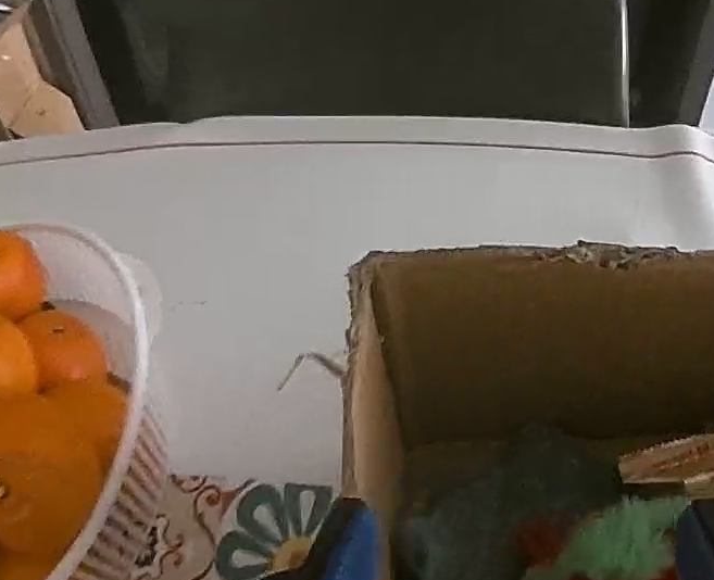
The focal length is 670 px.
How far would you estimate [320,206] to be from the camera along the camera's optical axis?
468mm

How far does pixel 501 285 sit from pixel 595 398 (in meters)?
0.09

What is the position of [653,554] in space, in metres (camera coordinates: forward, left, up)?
(0.204, -0.101, -0.093)

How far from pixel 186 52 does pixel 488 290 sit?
400 millimetres

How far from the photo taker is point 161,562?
1.080ft

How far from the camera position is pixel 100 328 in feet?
1.31

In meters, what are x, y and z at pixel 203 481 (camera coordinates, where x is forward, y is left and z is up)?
(0.354, 0.088, -0.102)

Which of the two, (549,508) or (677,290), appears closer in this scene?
(677,290)

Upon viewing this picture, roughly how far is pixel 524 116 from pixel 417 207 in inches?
4.98

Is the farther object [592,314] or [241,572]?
[241,572]

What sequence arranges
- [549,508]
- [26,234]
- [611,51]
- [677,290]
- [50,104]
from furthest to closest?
[50,104] → [611,51] → [26,234] → [549,508] → [677,290]

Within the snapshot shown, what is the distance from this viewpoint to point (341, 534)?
0.346ft

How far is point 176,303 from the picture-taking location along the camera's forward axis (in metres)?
0.43

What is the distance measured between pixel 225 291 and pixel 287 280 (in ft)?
0.14

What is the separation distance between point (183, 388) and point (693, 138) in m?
0.41

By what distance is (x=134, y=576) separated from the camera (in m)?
0.33

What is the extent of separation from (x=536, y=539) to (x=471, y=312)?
99 mm

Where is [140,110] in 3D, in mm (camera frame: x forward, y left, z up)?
(1757, 620, 495)

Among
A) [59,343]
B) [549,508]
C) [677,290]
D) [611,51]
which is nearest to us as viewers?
[677,290]

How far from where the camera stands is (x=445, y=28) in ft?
1.57

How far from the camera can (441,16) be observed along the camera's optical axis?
0.47 metres

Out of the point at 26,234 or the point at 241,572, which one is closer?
the point at 241,572

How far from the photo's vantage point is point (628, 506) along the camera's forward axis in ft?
0.72
